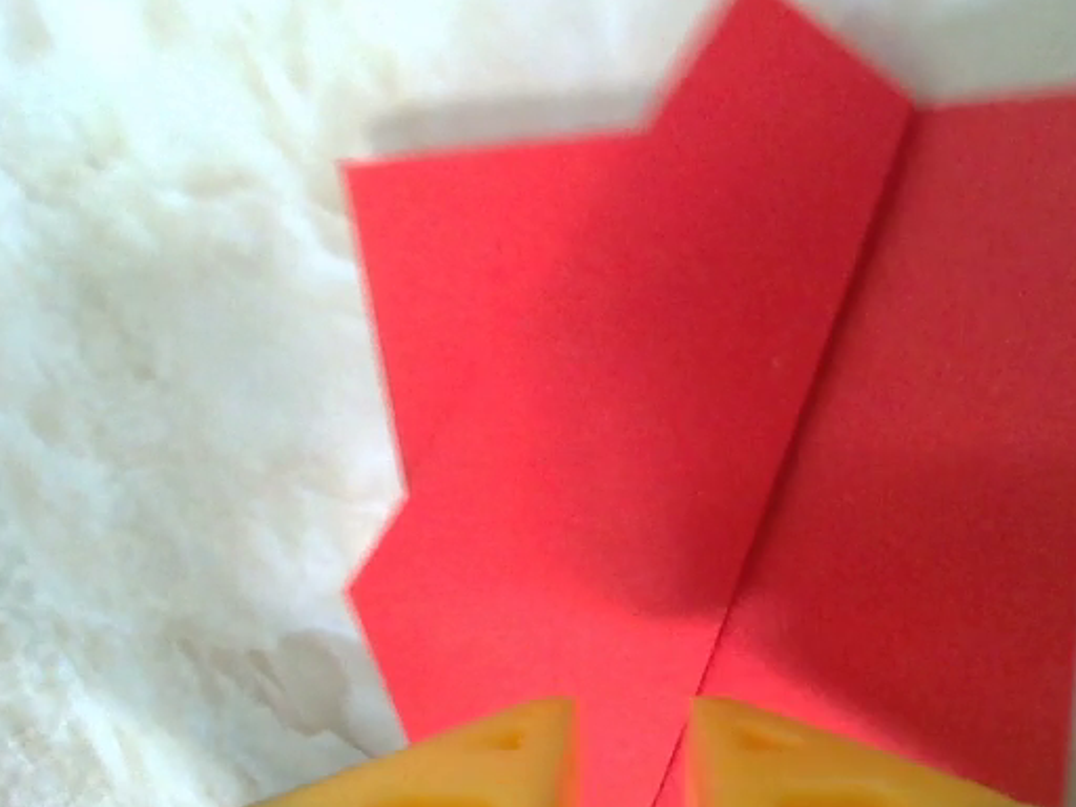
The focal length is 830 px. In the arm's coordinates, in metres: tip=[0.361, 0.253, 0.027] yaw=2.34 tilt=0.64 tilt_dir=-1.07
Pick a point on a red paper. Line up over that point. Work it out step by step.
Red paper: pixel (908, 612)
Spot straight below the gripper: (713, 664)
Offset right in the image ≈ 0.023 m
Offset up in the image ≈ 0.015 m
Image right, in the arm's axes = (cos(yaw), sin(yaw)) = (cos(2.34), sin(2.34)) = (-0.696, 0.718)
Image up, in the arm's axes = (-sin(yaw), cos(yaw)) = (-0.718, -0.696)
Move = offset right · image right + offset up · image up = 0.023 · (-0.696, 0.718) + 0.015 · (-0.718, -0.696) = (-0.027, 0.006) m
New position = tip + move = (0.361, 0.253) + (-0.027, 0.006) = (0.334, 0.259) m
Distance to move = √((-0.027)² + 0.006²) = 0.028 m
Already lined up (within 0.02 m)? 0.028 ≥ 0.02, so no
